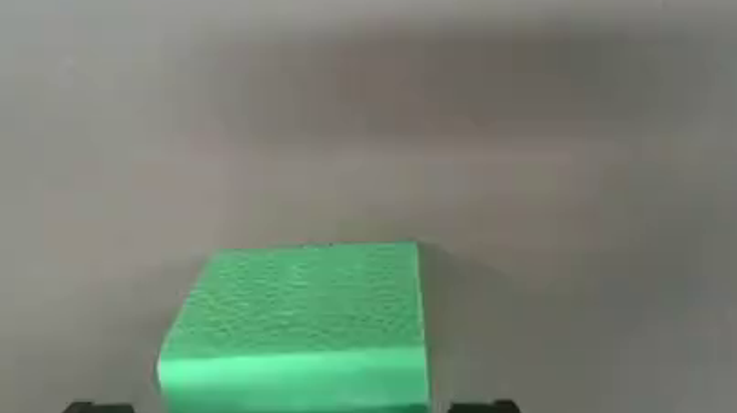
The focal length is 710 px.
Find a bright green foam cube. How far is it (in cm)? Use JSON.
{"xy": [306, 401], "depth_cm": 15.7}
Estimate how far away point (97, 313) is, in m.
0.217
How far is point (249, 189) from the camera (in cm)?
20.1
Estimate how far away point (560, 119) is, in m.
0.189
